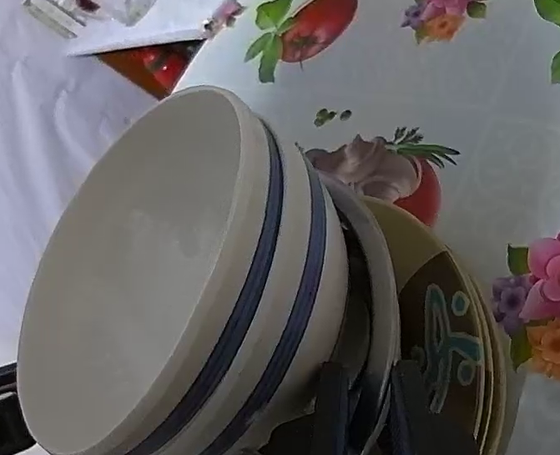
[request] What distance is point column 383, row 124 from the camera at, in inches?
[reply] The camera is 10 inches from point column 383, row 124.
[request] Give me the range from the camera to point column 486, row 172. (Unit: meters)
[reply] About 0.19 meters from the camera.
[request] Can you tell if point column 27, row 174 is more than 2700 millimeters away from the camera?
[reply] Nope.
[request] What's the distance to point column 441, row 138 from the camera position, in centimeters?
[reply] Point column 441, row 138 sits about 22 centimeters away.
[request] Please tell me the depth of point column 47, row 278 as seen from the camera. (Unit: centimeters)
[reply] Point column 47, row 278 sits about 17 centimeters away.
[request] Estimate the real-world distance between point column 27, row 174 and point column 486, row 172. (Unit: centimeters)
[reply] Roughly 111 centimeters in a straight line.
